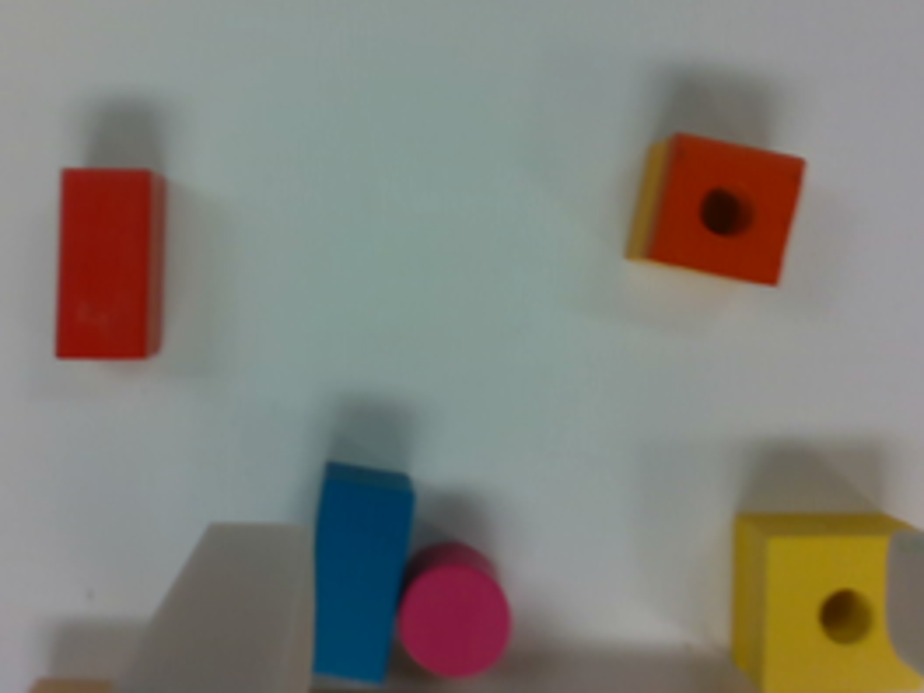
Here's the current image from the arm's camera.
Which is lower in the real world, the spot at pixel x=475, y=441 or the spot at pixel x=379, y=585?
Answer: spot at pixel x=475, y=441
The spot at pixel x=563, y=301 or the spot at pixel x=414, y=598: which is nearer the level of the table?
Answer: spot at pixel x=563, y=301
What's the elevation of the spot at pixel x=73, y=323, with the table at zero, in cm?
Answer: 2.7
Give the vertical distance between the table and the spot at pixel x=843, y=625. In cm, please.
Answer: 1.7
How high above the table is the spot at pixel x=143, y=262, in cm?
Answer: 2.7
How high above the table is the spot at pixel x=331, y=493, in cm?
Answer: 2.8
